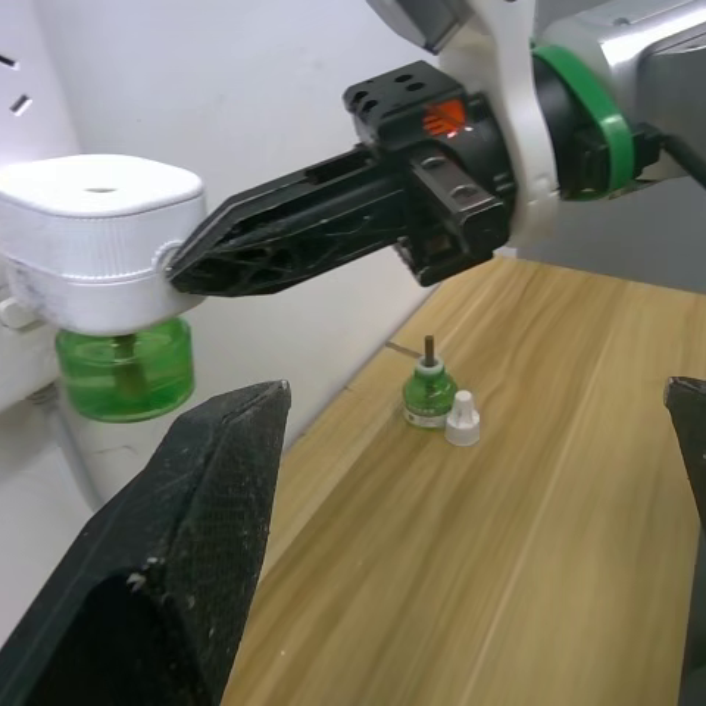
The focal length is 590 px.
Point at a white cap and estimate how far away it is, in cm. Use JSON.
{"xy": [464, 422], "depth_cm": 46.6}
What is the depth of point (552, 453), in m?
0.454
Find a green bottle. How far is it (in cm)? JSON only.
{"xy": [430, 390], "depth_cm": 48.2}
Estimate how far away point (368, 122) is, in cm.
17.5
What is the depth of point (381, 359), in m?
0.561
